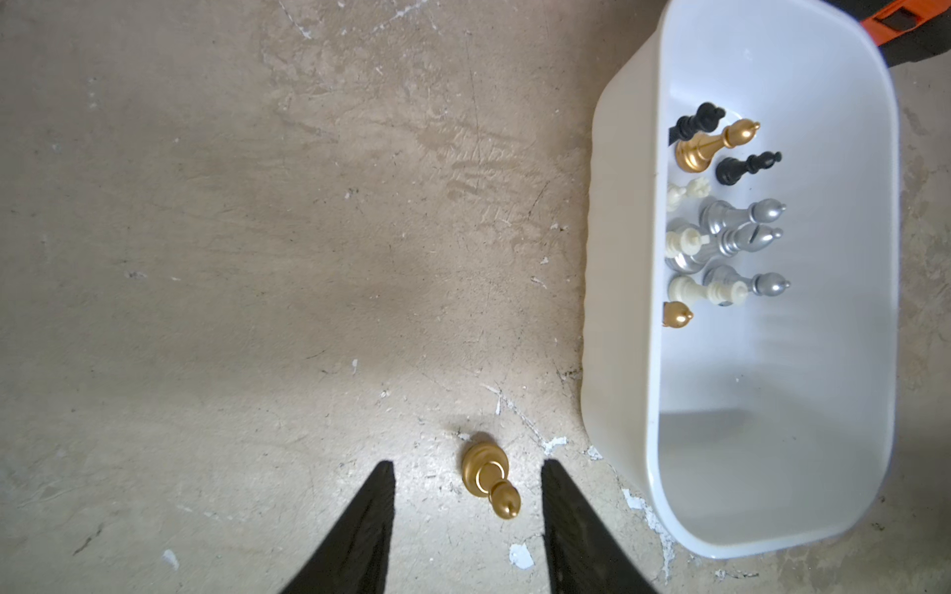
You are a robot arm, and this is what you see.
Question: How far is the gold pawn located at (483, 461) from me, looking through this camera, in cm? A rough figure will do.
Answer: roughly 17 cm

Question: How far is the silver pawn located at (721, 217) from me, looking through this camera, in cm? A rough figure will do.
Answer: roughly 21 cm

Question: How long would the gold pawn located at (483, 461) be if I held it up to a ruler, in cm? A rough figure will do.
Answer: roughly 4 cm

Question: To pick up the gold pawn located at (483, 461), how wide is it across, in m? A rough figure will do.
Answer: roughly 0.02 m

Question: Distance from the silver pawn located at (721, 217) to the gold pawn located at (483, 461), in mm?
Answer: roughly 203 mm

